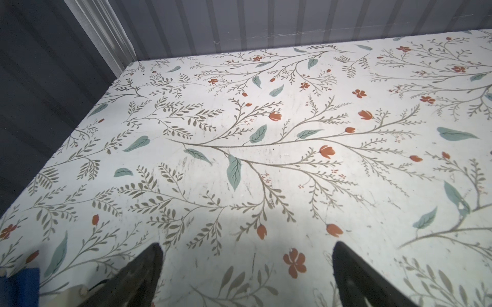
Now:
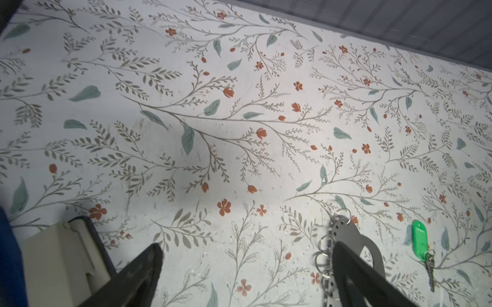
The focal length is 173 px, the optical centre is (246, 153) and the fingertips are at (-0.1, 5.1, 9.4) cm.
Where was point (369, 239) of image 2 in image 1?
out of view
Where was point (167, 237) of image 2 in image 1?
out of view
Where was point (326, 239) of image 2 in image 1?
out of view
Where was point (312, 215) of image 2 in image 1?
[471, 275]
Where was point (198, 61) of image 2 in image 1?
[239, 96]
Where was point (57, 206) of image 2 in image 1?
[89, 265]
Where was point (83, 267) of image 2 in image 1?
out of view
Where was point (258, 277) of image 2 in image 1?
out of view
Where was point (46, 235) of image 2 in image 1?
[56, 302]
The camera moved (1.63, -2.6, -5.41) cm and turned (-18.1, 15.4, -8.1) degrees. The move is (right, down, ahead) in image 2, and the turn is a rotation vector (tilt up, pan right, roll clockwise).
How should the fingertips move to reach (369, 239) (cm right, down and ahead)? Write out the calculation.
In image 1: out of view, so can't triangulate
Depth: about 22.7 cm
Right of the camera: about 16.3 cm
Down from the camera: about 10.6 cm
Offset = (right, down, depth) - fingertips = (16.3, 10.6, 22.7) - (-0.1, 5.1, 9.4) = (16.4, 5.5, 13.3) cm
Between the fingers? no
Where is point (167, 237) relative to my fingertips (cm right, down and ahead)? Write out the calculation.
In image 1: out of view, so can't triangulate
Depth: about 18.2 cm
Right of the camera: about -8.2 cm
Down from the camera: about 8.3 cm
Offset = (right, down, depth) - fingertips = (-8.2, 8.3, 18.2) - (-0.1, 5.1, 9.4) = (-8.1, 3.2, 8.8) cm
Between the fingers? no
